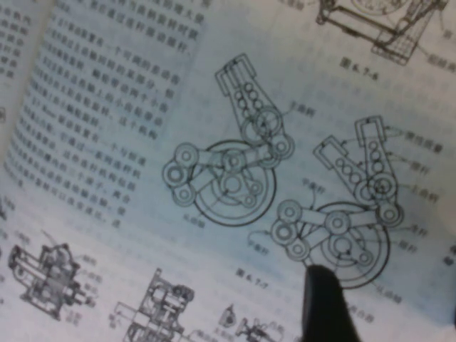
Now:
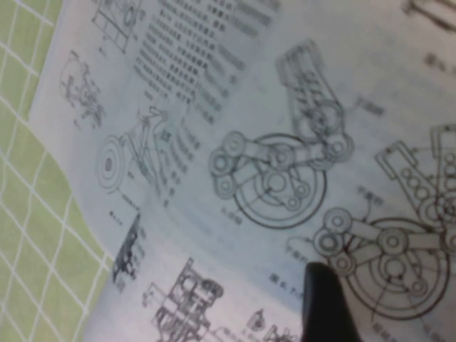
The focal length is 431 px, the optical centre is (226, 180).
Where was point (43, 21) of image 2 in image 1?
out of view
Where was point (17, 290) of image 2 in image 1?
out of view
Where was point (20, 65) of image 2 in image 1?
out of view
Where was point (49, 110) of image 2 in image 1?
out of view
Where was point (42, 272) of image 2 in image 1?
out of view
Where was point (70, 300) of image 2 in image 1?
out of view
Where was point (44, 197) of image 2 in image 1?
out of view
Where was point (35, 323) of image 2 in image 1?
out of view
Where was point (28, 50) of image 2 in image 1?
out of view
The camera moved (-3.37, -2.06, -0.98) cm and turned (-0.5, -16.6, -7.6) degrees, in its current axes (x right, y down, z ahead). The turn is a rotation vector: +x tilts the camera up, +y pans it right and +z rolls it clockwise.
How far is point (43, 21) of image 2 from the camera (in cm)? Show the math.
Same point in image 1: out of view, so can't triangulate
Estimated depth ≈ 32.9 cm
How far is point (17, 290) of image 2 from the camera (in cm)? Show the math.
Same point in image 1: out of view, so can't triangulate
Estimated depth ≈ 35.9 cm
